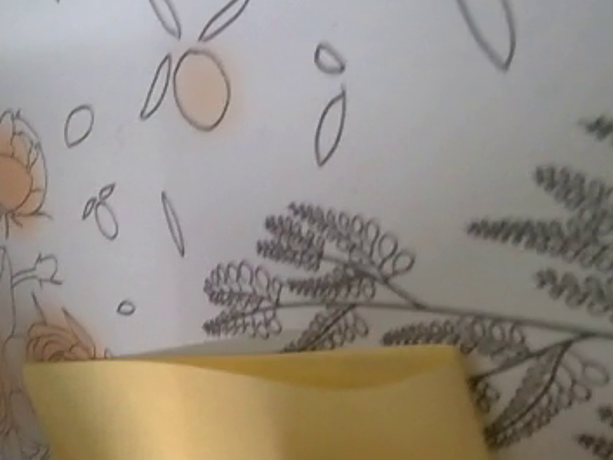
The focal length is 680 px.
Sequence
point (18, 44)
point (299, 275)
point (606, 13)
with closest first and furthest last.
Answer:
point (606, 13) < point (299, 275) < point (18, 44)

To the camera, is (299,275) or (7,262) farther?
(7,262)

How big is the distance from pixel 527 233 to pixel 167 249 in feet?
0.16

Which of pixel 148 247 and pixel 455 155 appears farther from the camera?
pixel 148 247

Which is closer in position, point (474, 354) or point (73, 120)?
point (474, 354)

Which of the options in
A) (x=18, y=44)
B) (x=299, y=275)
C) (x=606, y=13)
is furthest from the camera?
(x=18, y=44)

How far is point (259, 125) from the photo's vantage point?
0.08 meters

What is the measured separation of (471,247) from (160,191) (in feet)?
0.14

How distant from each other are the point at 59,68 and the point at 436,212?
60mm

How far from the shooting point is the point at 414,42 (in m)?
0.06

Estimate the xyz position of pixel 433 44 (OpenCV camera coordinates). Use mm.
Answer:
(11, -17, 63)

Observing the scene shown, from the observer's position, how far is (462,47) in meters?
0.06

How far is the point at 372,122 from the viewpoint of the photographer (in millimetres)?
68

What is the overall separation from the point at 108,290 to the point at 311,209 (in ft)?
0.14

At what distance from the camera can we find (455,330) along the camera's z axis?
2.68 inches

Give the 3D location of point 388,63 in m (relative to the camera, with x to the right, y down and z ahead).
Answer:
(0.008, -0.016, 0.066)

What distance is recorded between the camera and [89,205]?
0.10 meters

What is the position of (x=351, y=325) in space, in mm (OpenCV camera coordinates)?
(5, 11, 76)

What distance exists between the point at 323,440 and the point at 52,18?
0.07m

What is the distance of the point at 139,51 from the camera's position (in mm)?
86

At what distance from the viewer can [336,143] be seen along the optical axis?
72mm

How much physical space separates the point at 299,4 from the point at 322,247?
25 millimetres

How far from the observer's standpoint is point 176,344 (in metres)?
0.10
